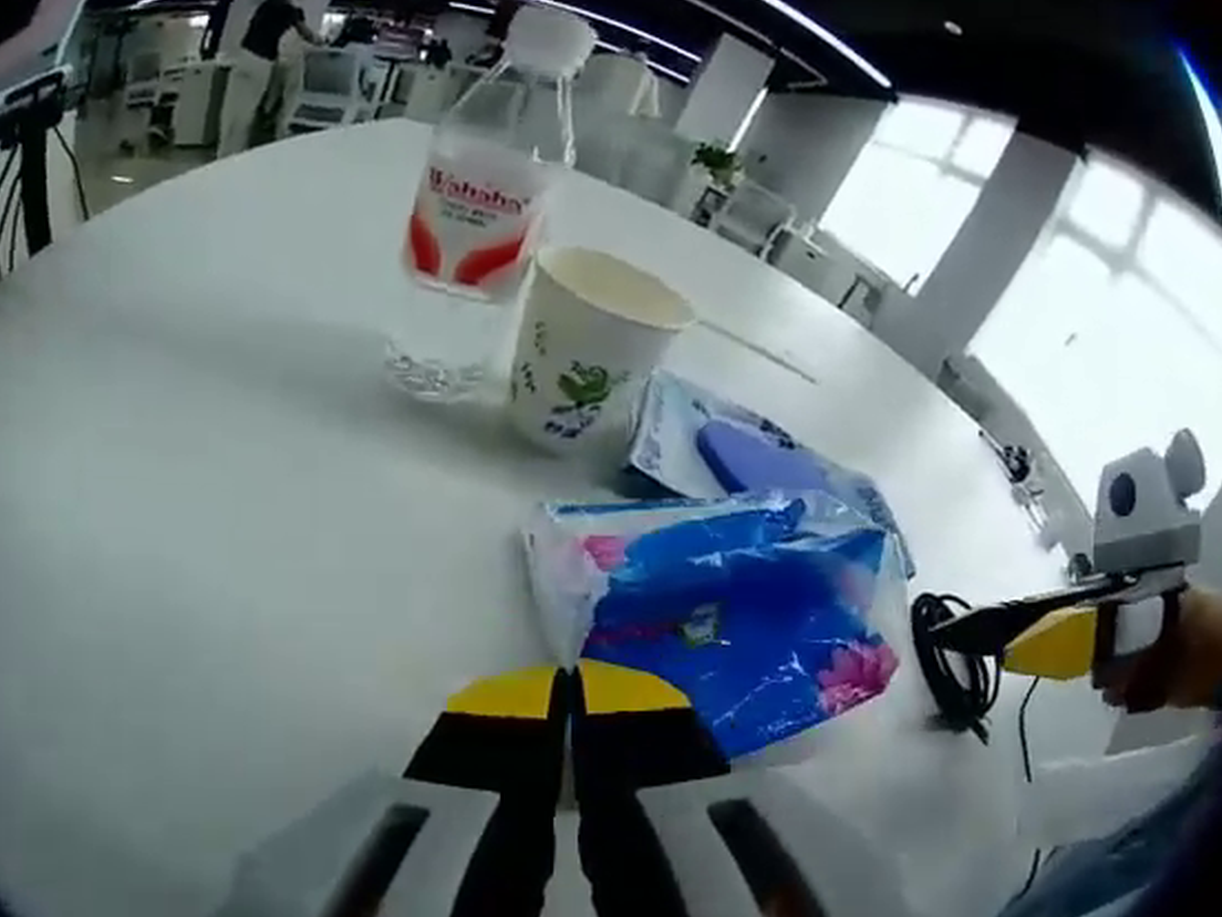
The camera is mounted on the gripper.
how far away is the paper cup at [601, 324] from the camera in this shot The distance from the camera to the paper cup at [601, 324] is 167 mm.
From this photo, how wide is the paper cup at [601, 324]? A gripper closing on the paper cup at [601, 324] needs an opening of about 57 mm.
